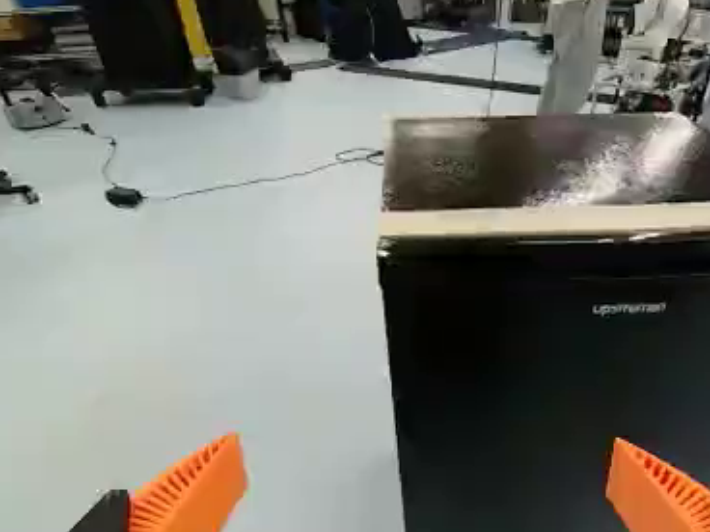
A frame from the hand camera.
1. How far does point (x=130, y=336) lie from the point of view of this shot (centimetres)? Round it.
170 cm.
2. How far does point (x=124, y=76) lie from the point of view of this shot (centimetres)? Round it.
452 cm.
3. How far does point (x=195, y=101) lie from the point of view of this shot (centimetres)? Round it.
454 cm.
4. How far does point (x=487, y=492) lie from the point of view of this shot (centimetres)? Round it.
58 cm.
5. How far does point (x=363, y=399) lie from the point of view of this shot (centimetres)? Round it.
131 cm.
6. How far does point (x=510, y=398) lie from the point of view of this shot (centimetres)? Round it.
48 cm.
